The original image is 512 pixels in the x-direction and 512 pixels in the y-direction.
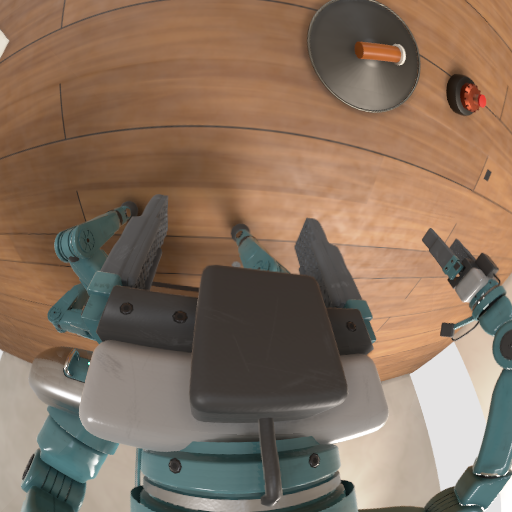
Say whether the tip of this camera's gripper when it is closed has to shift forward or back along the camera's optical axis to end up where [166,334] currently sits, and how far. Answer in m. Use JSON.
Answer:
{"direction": "back", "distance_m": 0.096}

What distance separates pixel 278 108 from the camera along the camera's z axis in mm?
379

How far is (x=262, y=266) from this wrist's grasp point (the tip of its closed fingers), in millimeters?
205

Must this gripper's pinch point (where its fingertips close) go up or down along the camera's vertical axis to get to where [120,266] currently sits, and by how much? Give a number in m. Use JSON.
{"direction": "down", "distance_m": 0.028}

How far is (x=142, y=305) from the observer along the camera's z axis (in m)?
0.065

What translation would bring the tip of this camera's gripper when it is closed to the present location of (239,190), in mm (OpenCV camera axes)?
(-23, -124, 341)

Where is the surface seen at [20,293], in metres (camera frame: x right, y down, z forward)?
(-1.178, 0.188, 0.689)

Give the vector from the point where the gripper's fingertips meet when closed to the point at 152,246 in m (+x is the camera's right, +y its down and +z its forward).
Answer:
(-0.043, 0.018, -0.040)

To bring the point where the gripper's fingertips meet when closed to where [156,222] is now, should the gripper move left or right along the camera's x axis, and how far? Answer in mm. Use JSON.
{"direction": "left", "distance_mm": 40}

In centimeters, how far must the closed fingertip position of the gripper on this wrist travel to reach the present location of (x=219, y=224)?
40.9

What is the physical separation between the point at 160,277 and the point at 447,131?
93.9 cm

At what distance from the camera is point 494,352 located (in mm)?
162

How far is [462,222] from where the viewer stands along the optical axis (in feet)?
1.948

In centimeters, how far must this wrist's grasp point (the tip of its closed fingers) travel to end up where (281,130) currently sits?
35.0

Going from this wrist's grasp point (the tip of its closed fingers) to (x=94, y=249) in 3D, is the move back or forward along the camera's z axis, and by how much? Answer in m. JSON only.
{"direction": "forward", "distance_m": 0.156}

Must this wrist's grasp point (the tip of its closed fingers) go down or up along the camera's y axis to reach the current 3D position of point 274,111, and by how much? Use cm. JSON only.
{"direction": "up", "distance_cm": 26.0}

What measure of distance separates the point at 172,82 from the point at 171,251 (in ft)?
1.399

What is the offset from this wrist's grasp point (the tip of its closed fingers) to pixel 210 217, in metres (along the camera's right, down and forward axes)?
(-0.096, -0.070, 0.383)

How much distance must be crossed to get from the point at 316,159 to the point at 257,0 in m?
0.366

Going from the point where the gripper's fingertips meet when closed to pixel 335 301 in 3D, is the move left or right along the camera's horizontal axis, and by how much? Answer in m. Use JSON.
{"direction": "right", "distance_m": 0.052}
